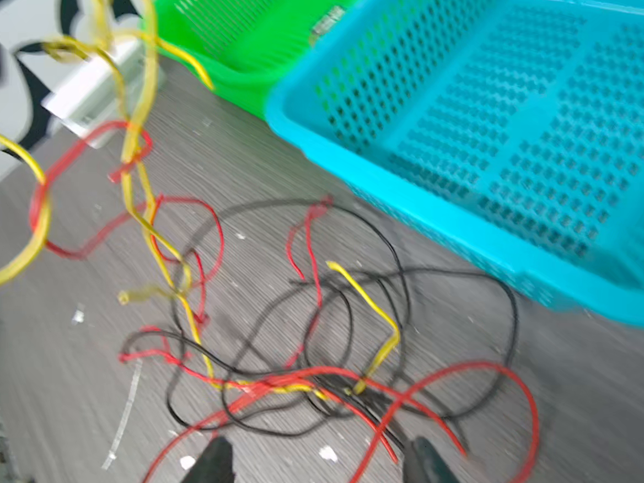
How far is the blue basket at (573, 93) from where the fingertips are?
34.0 cm
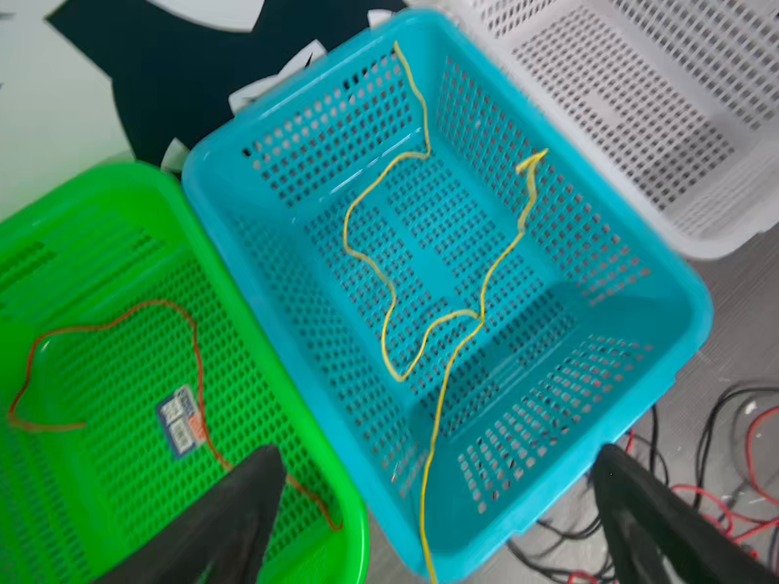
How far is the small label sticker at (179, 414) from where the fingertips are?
32.1 cm
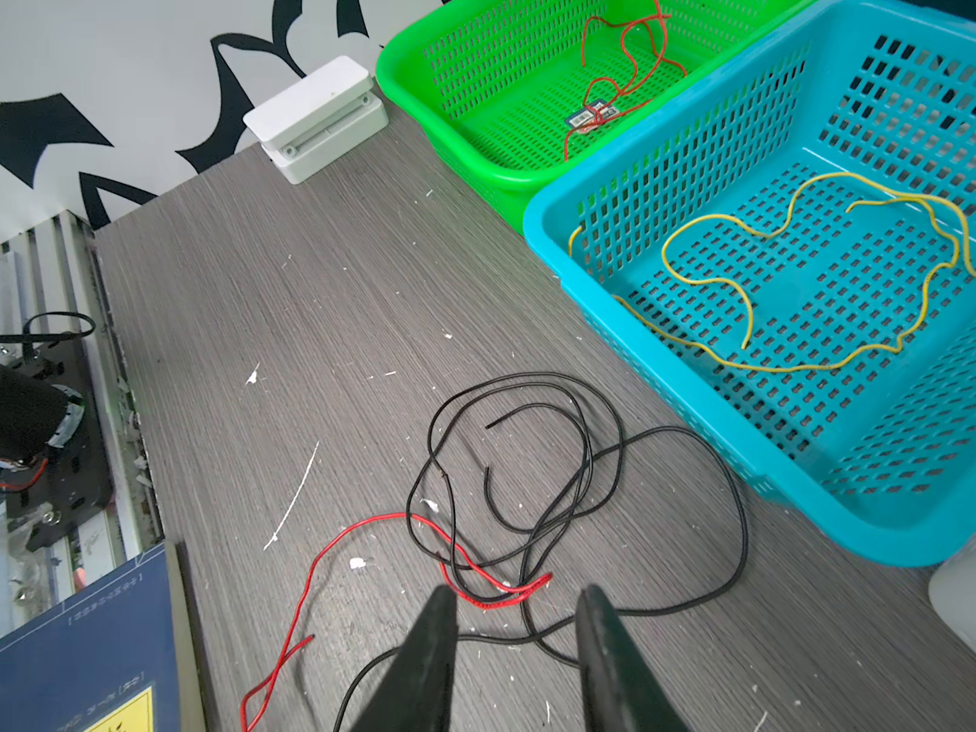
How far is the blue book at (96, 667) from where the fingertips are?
34.0 cm
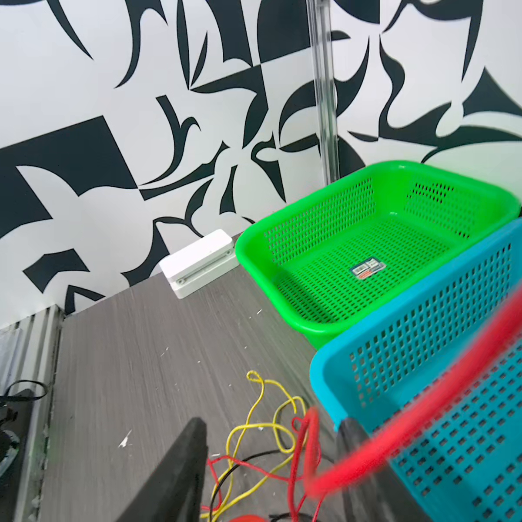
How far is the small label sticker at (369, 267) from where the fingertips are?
43.2 cm
